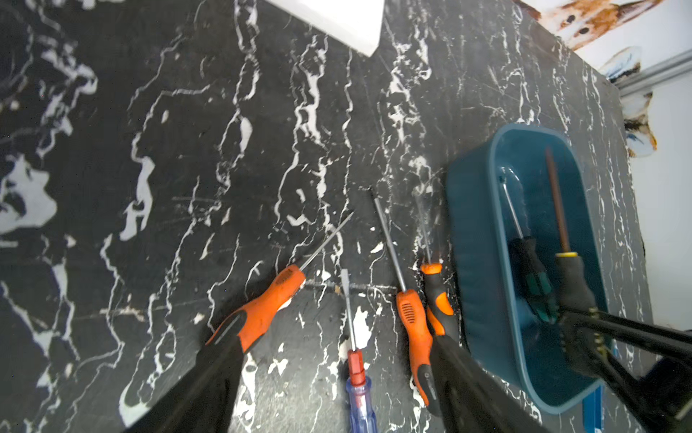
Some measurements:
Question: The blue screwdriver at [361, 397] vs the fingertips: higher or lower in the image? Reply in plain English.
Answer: In the image, the blue screwdriver at [361, 397] appears lower than the fingertips.

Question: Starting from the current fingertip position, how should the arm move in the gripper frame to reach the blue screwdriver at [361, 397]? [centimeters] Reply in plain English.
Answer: 1.8cm to the right, 11.7cm down and 4.5cm forward, relative to the hand.

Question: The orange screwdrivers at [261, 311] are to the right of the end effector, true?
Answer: Nope.

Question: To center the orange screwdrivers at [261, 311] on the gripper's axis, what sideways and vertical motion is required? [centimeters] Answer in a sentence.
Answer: It's 5.2cm to the left and 4.3cm down in the gripper's frame.

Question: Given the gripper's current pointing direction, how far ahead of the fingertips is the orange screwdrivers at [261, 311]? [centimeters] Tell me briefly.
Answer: 5.6cm ahead.

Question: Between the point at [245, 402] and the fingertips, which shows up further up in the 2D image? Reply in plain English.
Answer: The fingertips are further up in the 2D image.

